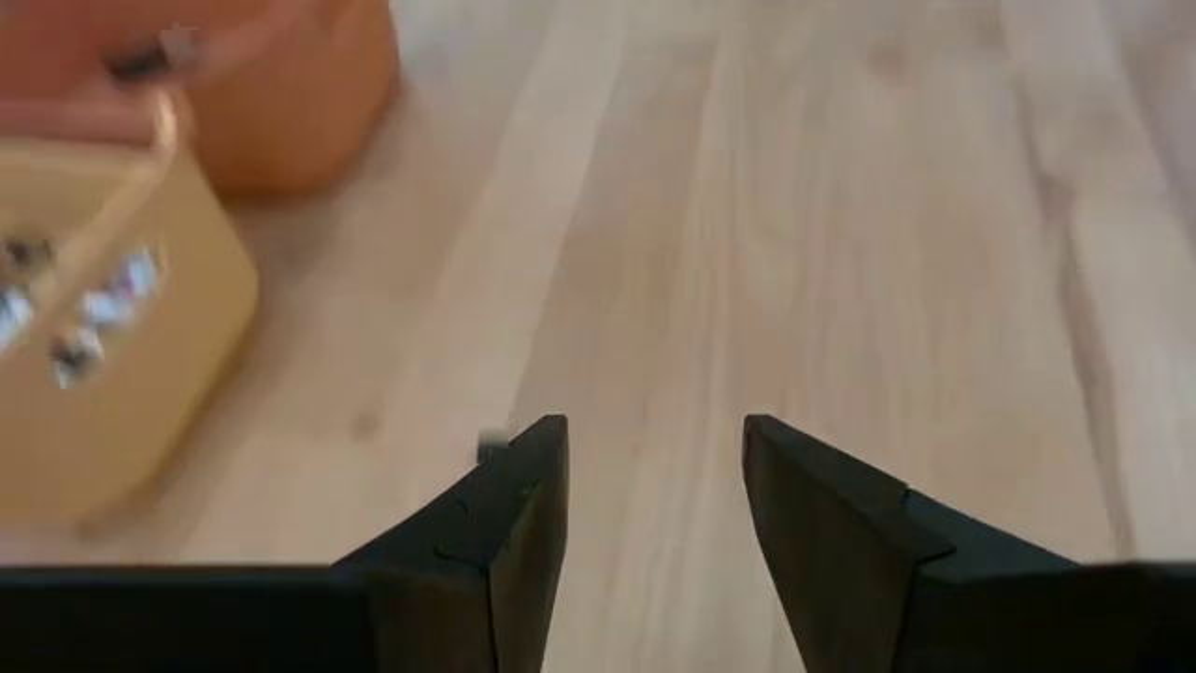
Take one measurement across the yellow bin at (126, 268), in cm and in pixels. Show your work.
Actual span ≈ 13.2 cm
Edge pixels: (128, 148), (128, 492)
Span in pixels = 492 − 148 = 344 px
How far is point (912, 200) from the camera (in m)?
0.25
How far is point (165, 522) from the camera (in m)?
0.20
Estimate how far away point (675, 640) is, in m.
0.17
